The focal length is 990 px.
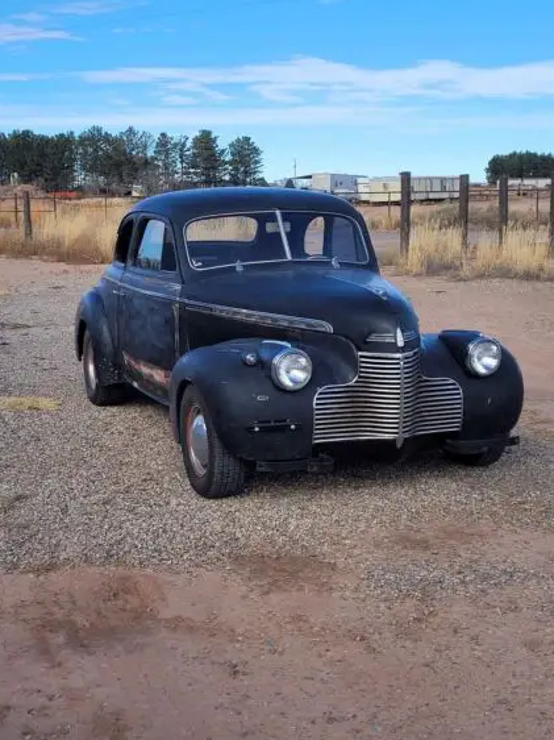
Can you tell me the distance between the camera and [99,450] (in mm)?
6636

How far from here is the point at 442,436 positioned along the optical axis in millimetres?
5679

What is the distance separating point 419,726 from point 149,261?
4516mm

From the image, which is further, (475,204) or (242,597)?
(475,204)

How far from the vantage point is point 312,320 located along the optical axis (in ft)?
18.1

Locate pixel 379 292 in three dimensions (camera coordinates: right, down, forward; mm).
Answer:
(586, -440, 5633)

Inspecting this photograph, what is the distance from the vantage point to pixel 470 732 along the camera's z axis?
3160 mm

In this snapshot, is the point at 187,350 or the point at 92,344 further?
the point at 92,344

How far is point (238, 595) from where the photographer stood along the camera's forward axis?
4.26 meters

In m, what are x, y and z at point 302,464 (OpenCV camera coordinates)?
(0.13, 0.50, 5.27)

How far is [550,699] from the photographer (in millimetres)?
3364

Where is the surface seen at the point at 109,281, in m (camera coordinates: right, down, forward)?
(-1.33, -0.70, 7.83)

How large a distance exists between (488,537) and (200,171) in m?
49.2

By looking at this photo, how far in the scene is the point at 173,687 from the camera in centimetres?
346

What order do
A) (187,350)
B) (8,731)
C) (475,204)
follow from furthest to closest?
(475,204)
(187,350)
(8,731)

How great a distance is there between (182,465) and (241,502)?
893 mm

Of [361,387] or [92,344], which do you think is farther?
[92,344]

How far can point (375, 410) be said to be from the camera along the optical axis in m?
5.34

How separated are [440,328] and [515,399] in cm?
650

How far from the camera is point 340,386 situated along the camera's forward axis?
17.4 ft

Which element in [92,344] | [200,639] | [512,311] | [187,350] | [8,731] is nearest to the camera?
[8,731]

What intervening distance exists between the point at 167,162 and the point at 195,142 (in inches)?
111

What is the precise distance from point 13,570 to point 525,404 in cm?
494
